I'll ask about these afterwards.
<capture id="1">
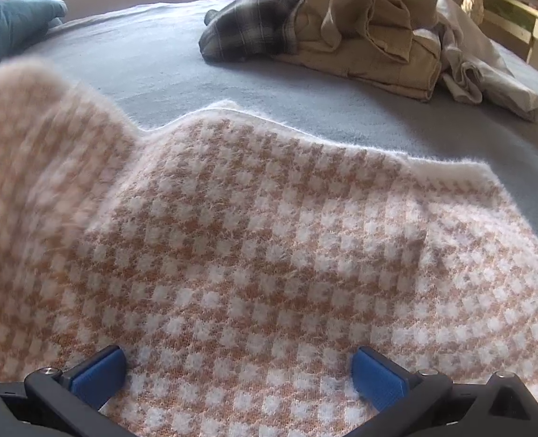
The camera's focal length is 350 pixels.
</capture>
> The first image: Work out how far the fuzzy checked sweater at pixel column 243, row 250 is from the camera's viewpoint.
About 16.1 centimeters
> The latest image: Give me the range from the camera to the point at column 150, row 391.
About 12.8 centimeters
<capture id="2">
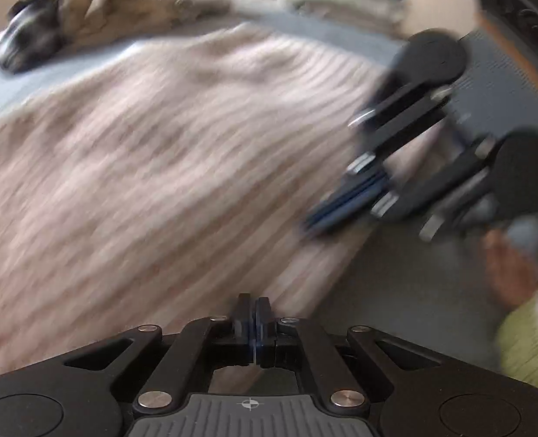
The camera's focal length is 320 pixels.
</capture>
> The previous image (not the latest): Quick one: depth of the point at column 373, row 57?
About 39.1 centimeters
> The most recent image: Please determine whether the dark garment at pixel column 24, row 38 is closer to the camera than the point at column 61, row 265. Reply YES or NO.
NO
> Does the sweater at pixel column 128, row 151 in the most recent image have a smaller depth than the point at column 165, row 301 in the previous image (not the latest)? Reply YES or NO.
NO
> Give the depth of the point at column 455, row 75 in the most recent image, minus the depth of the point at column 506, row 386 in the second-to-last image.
6.6 centimeters
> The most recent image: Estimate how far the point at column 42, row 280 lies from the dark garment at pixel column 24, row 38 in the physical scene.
About 45.4 centimeters
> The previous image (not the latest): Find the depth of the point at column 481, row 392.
About 7.1 centimeters
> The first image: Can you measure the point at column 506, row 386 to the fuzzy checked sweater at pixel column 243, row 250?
About 12.1 centimeters
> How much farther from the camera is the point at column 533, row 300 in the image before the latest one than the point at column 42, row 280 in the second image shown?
2.5 centimeters
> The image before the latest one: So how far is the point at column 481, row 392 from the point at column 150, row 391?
About 12.2 centimeters
